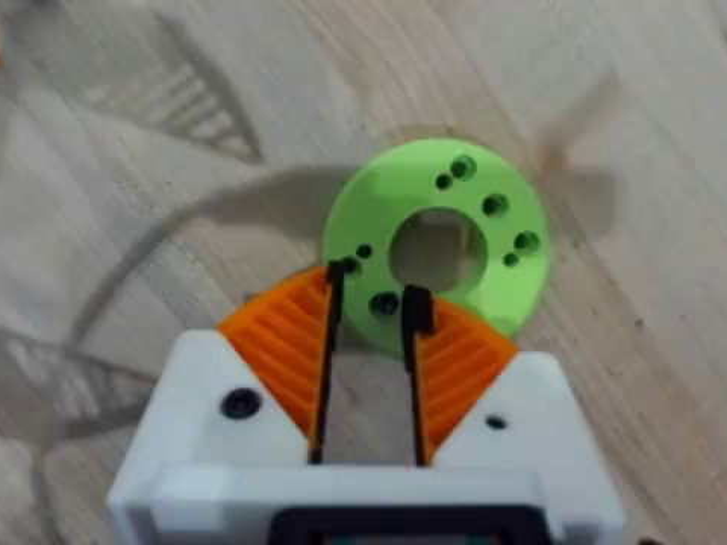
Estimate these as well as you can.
Q1. Can you tell me whether the surface at (449, 492) or the surface at (509, 176) is closer to the camera?
A1. The surface at (449, 492)

Q2. Can you tell me whether the surface at (267, 380) or the surface at (559, 358) is closer to the camera?
A2. The surface at (267, 380)

Q3. Please report the distance between the lens and the surface at (659, 202). Roughly is fine.
A3. Roughly 23 cm

Q4. In the actual world, the surface at (267, 380) is how far from the surface at (559, 358)? Roughly is fine.
A4. Roughly 14 cm

Q5. From the camera, how far is the surface at (609, 376)? Roughly is fine.
A5. Roughly 24 cm

Q6. Estimate the distance from the camera to the surface at (84, 133). Roughly is fine.
A6. Roughly 22 cm

Q7. need distance the surface at (449, 492) to the surface at (659, 202)
Roughly is fine.
A7. Roughly 18 cm

